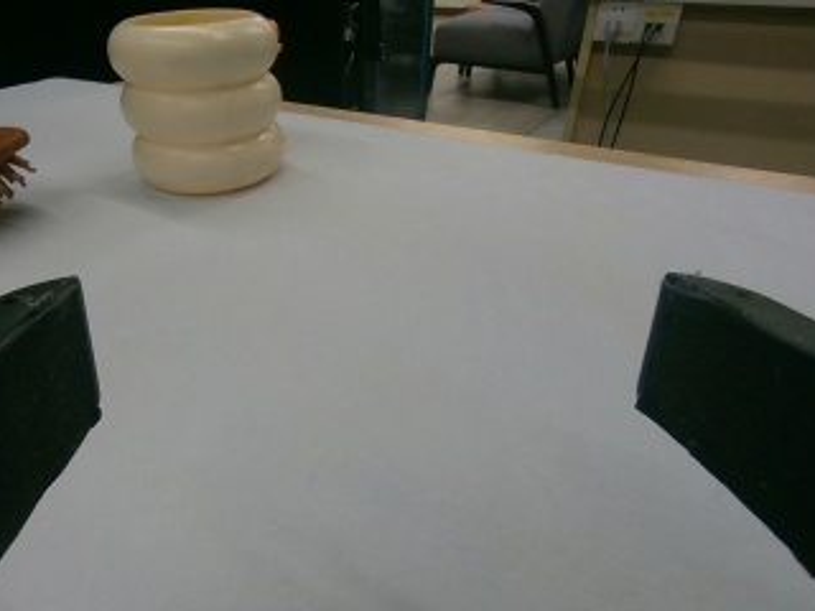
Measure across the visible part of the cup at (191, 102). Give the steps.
Actual size: about 9.9 cm
Edges: (122, 107), (282, 96)
Size in the image = sqrt((282 - 122)^2 + (107 - 96)^2) = 160 px
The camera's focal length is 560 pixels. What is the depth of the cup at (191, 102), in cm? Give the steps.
Distance = focal length * actual size / size in the image = 560 * 9.9 / 160 = 34.6 cm
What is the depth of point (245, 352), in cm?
22.3
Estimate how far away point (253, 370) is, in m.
0.214
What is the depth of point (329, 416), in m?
0.192
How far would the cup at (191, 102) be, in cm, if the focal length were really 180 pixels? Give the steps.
Distance = focal length * actual size / size in the image = 180 * 9.9 / 160 = 11.1 cm
